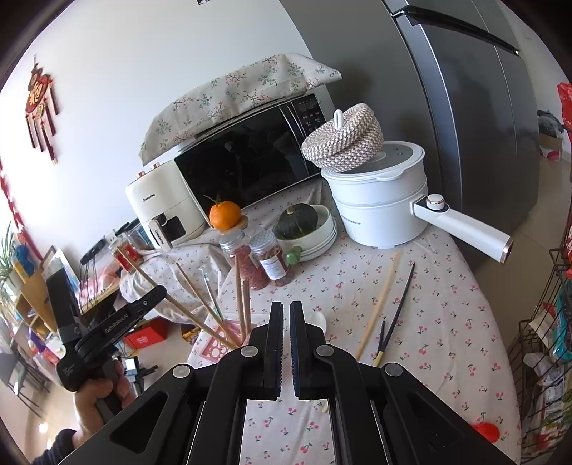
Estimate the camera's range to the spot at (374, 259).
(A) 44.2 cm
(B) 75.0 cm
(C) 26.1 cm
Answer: (A) 44.2 cm
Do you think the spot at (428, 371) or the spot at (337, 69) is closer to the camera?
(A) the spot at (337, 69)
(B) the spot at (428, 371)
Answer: (B) the spot at (428, 371)
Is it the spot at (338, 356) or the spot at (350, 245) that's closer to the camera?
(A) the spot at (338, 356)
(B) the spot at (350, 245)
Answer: (A) the spot at (338, 356)
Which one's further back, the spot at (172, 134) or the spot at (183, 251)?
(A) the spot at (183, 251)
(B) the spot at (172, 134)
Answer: (A) the spot at (183, 251)
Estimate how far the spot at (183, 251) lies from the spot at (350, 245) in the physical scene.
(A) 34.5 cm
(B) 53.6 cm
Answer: (B) 53.6 cm
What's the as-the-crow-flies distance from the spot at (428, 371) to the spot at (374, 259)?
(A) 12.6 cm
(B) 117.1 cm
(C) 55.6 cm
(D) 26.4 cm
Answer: (D) 26.4 cm
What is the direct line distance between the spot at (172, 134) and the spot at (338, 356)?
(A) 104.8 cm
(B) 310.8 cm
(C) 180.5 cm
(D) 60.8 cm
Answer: (D) 60.8 cm
